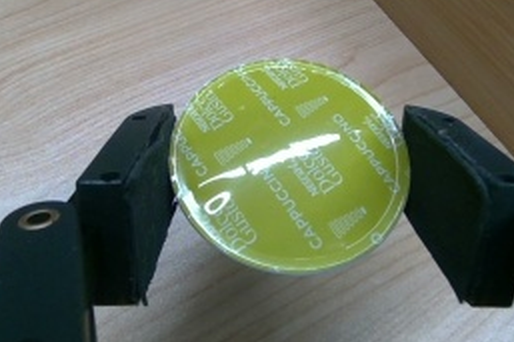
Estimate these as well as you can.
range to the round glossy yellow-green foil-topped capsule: 8.1 cm
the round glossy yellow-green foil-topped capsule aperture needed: 4.6 cm
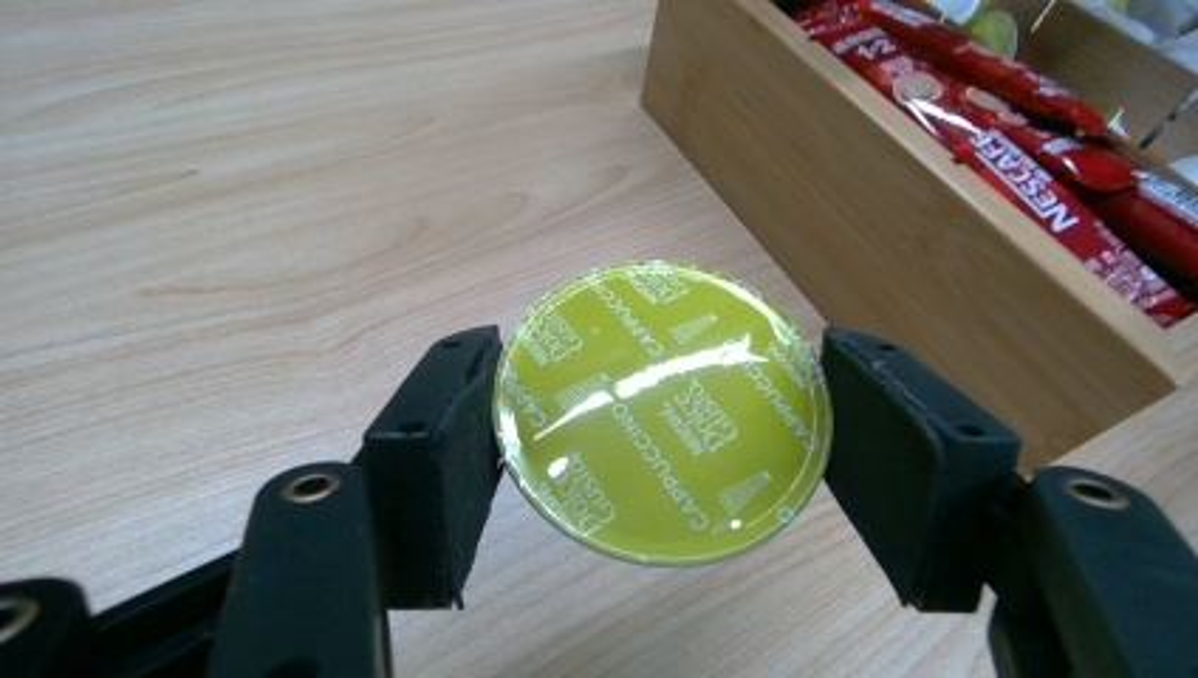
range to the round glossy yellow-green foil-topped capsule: 8.2 cm
